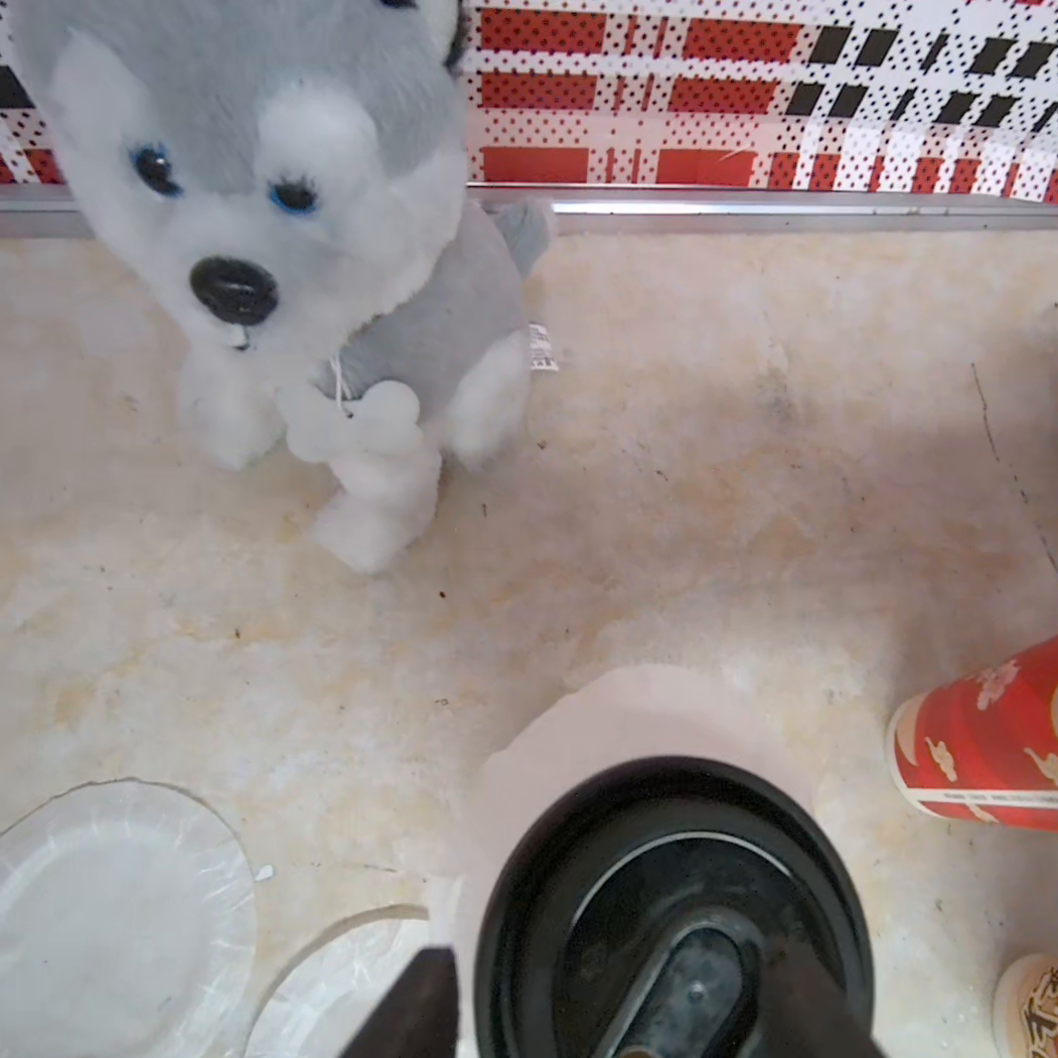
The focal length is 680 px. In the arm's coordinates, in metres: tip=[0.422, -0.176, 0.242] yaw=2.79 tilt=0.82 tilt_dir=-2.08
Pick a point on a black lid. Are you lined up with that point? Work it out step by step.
Black lid: pixel (672, 866)
Going straight down, the gripper lands at: (571, 941)
Error right in the picture ≈ 0.022 m
Error up in the picture ≈ 0.013 m
Picture right, in the arm's axes = (cos(yaw), sin(yaw)) = (cos(2.79), sin(2.79)) = (-0.939, 0.344)
Picture up, in the arm's axes = (-sin(yaw), cos(yaw)) = (-0.344, -0.939)
Move = error right * picture right + error up * picture up = 0.022 * (-0.939, 0.344) + 0.013 * (-0.344, -0.939) = (-0.025, -0.005) m
New position = tip + move = (0.422, -0.176) + (-0.025, -0.005) = (0.397, -0.181) m
Length of the move = sqrt((-0.025)^2 + (-0.005)^2) = 0.025 m
Lined up (within 0.02 m)? 0.025 >= 0.02, so no
